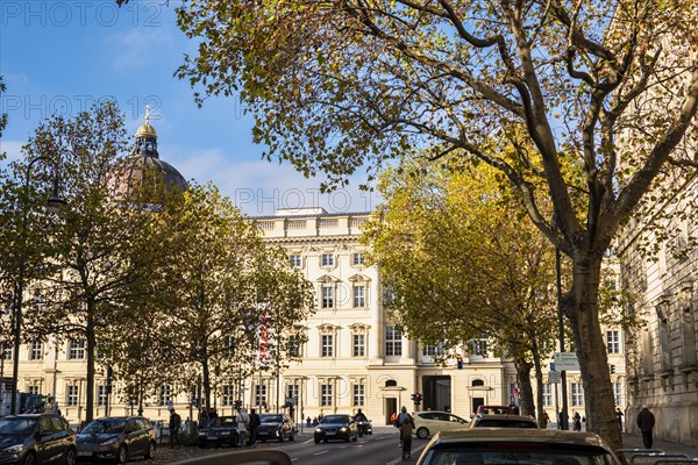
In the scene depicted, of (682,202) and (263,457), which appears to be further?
(682,202)

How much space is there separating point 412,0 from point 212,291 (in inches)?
1114

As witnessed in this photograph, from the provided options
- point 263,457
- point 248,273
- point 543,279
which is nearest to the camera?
point 263,457

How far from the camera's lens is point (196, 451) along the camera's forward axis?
1403 inches

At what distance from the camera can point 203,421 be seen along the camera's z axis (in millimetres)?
42688

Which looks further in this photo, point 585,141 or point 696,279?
point 696,279

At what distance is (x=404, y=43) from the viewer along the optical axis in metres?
16.2

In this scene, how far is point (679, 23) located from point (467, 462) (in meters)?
13.9

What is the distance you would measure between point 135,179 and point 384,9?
19048 mm

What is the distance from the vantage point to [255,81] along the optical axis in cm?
1549

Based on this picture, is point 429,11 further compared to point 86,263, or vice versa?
point 86,263

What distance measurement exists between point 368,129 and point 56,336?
1929 cm

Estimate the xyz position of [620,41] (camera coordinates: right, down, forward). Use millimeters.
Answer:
(5564, -3920, 17969)

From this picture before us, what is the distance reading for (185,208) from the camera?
3962cm

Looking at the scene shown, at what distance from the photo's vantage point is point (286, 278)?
158 feet

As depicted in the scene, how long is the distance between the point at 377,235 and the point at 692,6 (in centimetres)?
3140

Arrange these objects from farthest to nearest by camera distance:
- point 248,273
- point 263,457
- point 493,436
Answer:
point 248,273, point 493,436, point 263,457

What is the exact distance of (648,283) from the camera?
127 feet

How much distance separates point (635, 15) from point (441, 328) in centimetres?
2677

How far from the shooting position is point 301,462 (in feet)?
85.8

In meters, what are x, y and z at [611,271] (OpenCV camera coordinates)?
(12.42, 1.85, 41.53)

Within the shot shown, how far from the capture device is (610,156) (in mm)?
16844

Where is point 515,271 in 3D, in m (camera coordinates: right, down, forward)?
(7.02, 1.64, 36.91)
